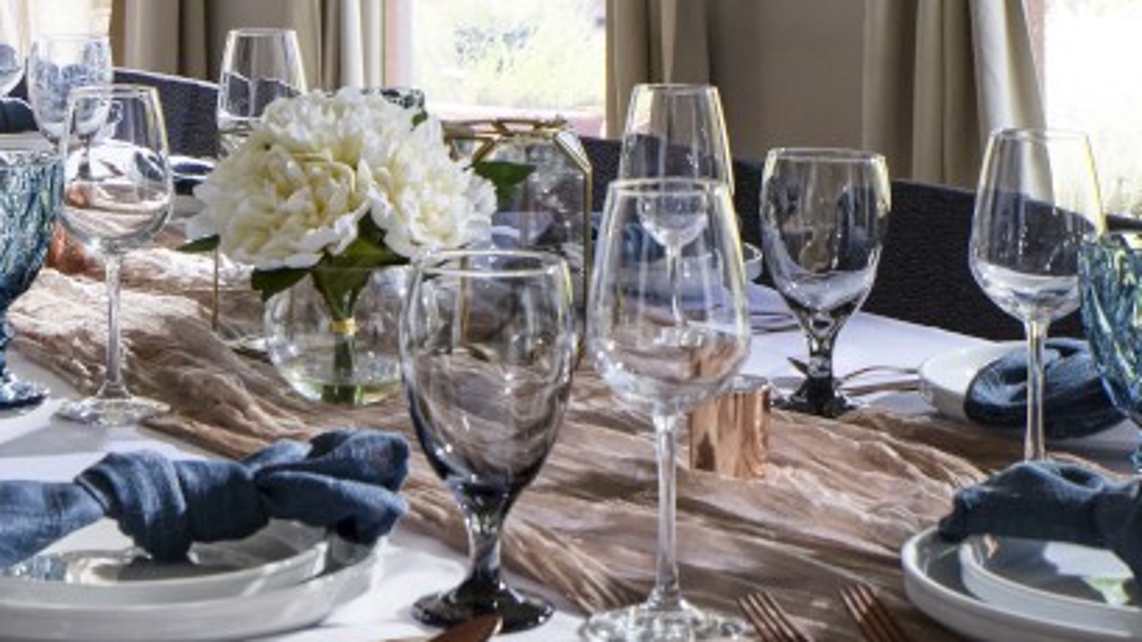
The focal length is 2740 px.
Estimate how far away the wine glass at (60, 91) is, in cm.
290.2
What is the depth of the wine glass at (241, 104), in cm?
254.1
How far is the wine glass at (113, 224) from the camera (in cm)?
199.9
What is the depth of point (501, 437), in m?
1.316
